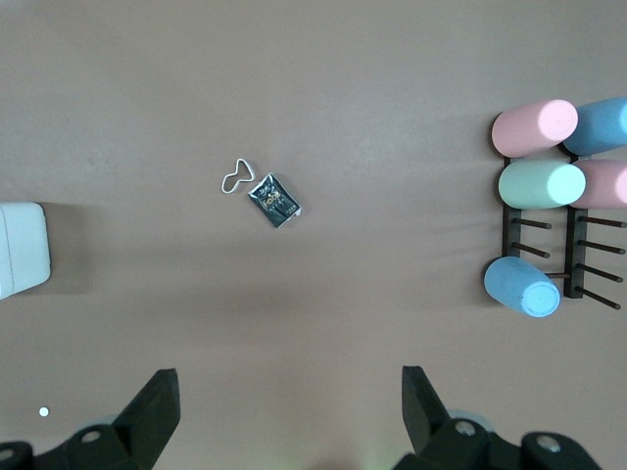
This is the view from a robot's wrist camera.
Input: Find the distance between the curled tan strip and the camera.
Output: ~63.0 cm
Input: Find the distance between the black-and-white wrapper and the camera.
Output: ~61.0 cm
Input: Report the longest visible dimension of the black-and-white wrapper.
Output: ~7.3 cm
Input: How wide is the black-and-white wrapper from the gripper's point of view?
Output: ~5.1 cm
